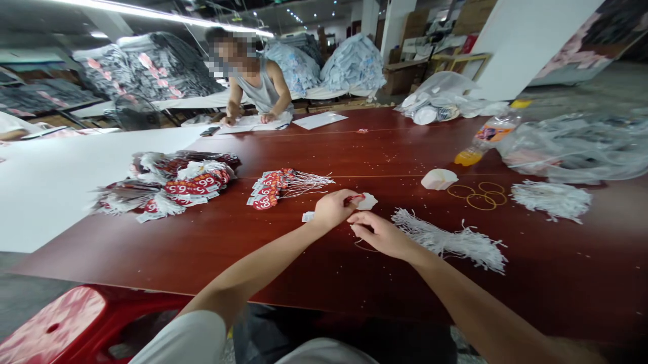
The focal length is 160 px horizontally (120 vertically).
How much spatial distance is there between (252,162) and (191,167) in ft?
0.80

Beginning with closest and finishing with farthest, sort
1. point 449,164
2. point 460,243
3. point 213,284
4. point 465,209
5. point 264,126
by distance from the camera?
point 213,284 < point 460,243 < point 465,209 < point 449,164 < point 264,126

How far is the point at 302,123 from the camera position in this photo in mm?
1061

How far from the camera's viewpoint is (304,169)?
25.61 inches

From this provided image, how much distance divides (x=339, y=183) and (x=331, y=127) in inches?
24.47

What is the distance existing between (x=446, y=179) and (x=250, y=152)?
0.88 metres

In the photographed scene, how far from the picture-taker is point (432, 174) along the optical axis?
48.0 cm

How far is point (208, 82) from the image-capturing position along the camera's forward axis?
8.252 feet

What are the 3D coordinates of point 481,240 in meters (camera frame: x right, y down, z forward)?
(0.365, 0.165, 0.357)

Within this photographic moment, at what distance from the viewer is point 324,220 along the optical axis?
1.135ft

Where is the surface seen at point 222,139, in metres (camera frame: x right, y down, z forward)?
(-0.667, -0.428, 1.091)

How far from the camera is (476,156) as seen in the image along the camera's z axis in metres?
0.54

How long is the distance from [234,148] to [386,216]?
94.8 cm

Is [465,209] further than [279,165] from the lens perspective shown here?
No

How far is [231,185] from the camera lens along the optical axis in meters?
0.65

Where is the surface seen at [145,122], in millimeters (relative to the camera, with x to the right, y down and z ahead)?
(-1867, -911, 1702)

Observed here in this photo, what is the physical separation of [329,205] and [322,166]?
336 millimetres

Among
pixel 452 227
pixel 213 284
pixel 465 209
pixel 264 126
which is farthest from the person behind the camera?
pixel 264 126

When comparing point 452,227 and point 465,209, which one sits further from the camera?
point 465,209

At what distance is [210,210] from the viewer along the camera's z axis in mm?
557

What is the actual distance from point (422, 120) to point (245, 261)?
1064mm

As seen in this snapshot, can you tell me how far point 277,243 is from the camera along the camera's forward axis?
312mm

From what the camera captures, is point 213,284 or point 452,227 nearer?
point 213,284
